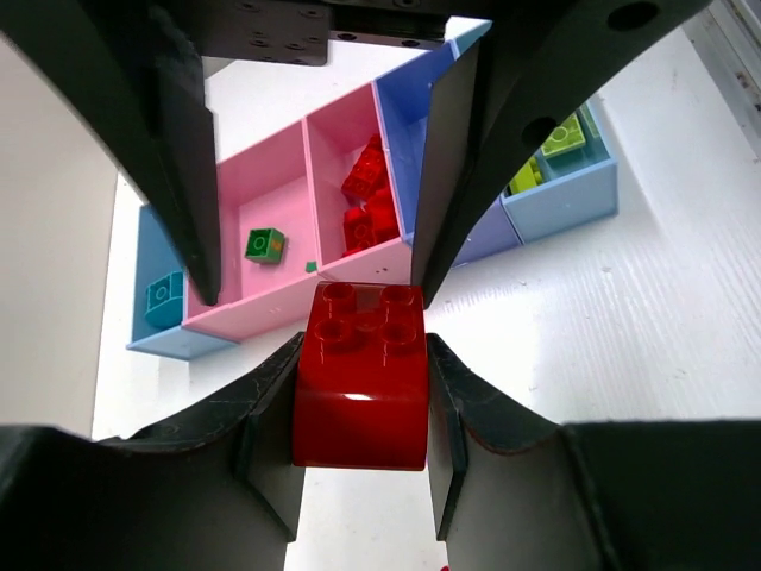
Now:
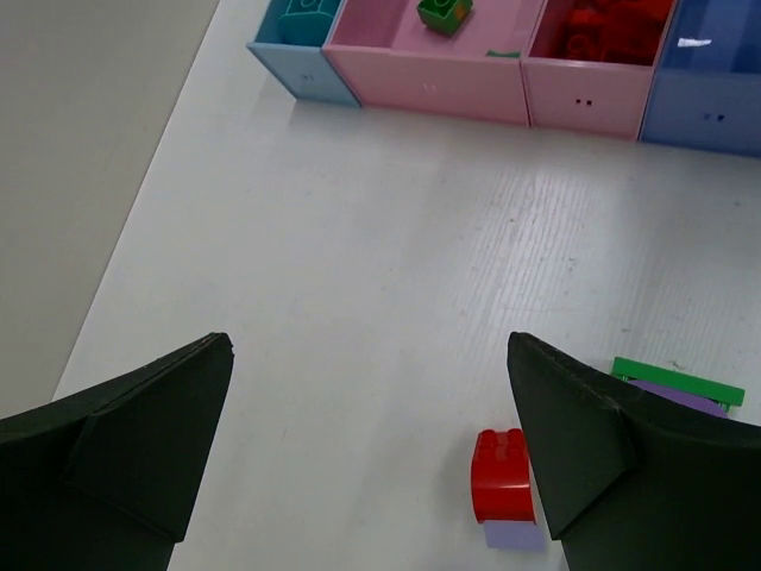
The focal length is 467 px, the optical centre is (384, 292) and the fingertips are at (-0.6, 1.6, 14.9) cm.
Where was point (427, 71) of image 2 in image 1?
[265, 304]
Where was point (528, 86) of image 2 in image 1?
[337, 279]
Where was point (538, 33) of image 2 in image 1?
[322, 246]
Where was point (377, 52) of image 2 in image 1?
[222, 310]
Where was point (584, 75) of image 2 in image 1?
[365, 259]
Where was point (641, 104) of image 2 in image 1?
[408, 260]
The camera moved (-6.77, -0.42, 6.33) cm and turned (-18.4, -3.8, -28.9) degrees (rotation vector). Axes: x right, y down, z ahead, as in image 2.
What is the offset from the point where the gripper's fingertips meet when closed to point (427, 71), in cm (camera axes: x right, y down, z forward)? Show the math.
Match in image 1: (265, 304)
Lens distortion: small
Corrected for the turn = (265, 304) rotated by (18.4, 3.8, 28.9) degrees = (338, 102)
Shift in x = 338 - 427 = -89 px
Pixels from centre = 338 - 384 = -46 px
Depth = (focal length · move right - pixels from centre · move ahead) / shift = (467 · (-6.77) - (-46) · 6.33) / (-89) = (-3161.59 - (-291.18)) / (-89) = -2870.41 / (-89) = 32.3 cm
Right of the camera = (x - centre x) · depth / focal length = (427 - 384) · 32.3 / 467 = 3.0 cm
Down from the camera = (y - centre y) · depth / focal length = (71 - 292) · 32.3 / 467 = -15.3 cm
From the fingertips = (right, down, depth) - fingertips = (3.0, -15.3, 32.3) - (-0.6, 1.6, 14.9) = (3.6, -16.9, 17.4) cm
Between the fingers? no
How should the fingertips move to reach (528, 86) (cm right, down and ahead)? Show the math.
Match in image 1: (337, 279)
Lens distortion: small
Corrected for the turn = (337, 279) rotated by (18.4, 3.8, 28.9) degrees = (417, 114)
Shift in x = 417 - 528 = -111 px
Pixels from centre = 417 - 384 = 33 px
Depth = (focal length · move right - pixels from centre · move ahead) / shift = (467 · (-6.77) - 33 · 6.33) / (-111) = (-3161.59 - 208.89) / (-111) = -3370.48 / (-111) = 30.4 cm
Right of the camera ≈ 9.5 cm
Down from the camera ≈ -13.5 cm
From the fingertips = (right, down, depth) - fingertips = (9.5, -13.5, 30.4) - (-0.6, 1.6, 14.9) = (10.1, -15.1, 15.5) cm
Between the fingers? no
